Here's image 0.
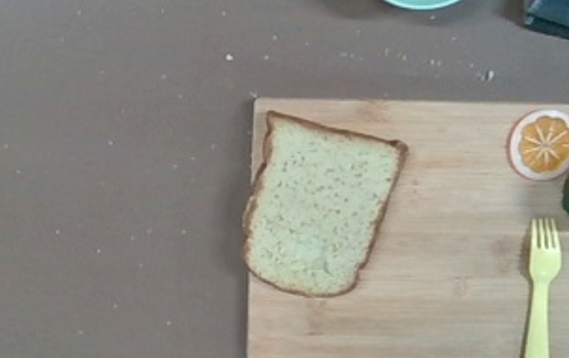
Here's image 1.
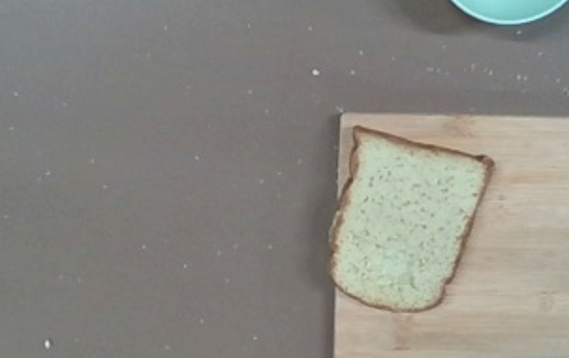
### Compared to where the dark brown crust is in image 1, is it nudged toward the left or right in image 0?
left

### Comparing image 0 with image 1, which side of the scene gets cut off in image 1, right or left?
right

